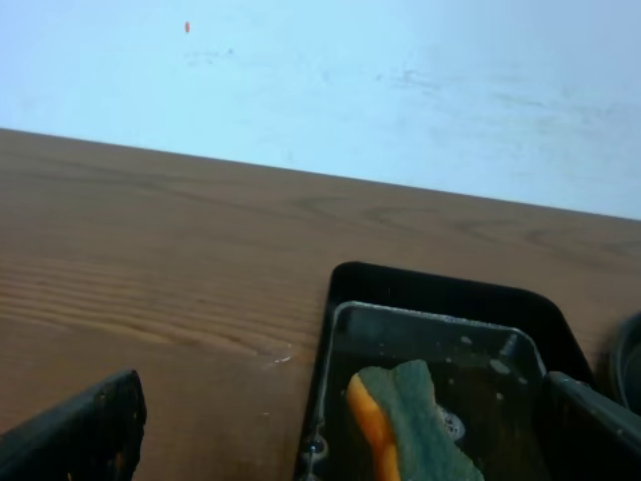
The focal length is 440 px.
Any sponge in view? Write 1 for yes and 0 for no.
1
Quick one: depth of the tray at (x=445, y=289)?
about 14.3 in
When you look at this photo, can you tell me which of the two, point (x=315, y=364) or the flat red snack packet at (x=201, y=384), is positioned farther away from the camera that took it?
I can't find the flat red snack packet in this picture.
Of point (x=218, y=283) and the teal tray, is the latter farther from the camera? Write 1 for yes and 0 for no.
I can't answer that: there isn't a teal tray in the photo.
